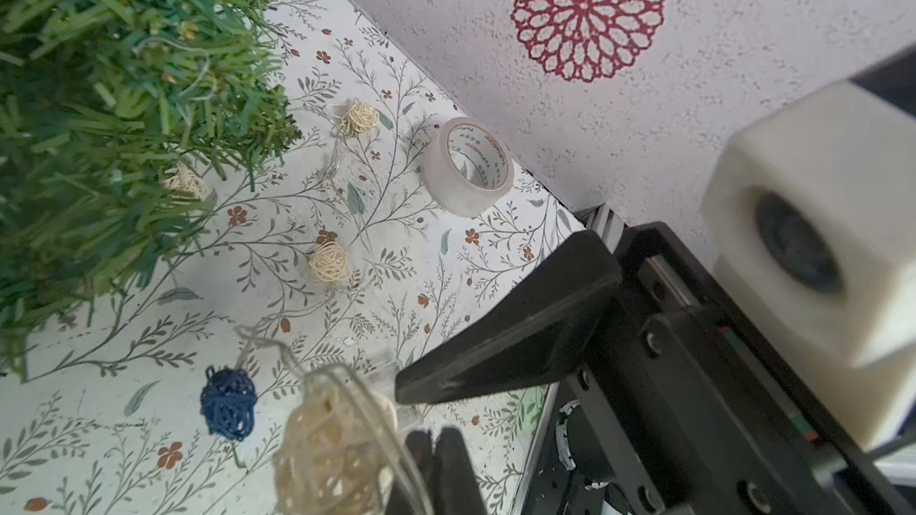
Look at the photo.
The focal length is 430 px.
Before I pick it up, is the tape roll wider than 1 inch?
Yep
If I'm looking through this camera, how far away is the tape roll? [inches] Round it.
Roughly 18 inches
